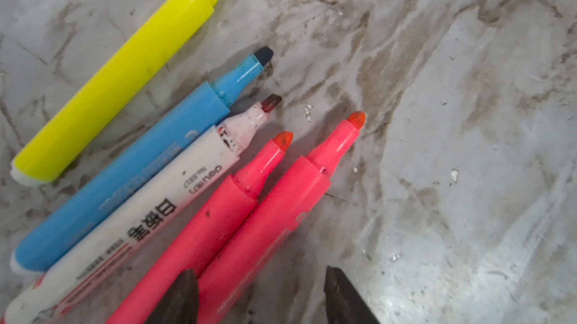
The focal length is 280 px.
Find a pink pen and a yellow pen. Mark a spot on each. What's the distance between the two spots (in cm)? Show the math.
Pink pen: pixel (278, 216), depth: about 9.8 cm
Yellow pen: pixel (172, 25), depth: about 10.7 cm
Difference in the image plane: about 7.6 cm
Depth difference = 10.7 - 9.8 = 0.9 cm
Straight-line distance = sqrt(difference in the image plane^2 + depth difference^2) = sqrt(7.6^2 + 0.9^2) = 7.7 cm
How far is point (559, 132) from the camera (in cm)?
10.4
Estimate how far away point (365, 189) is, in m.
0.108
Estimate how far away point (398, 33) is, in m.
0.111
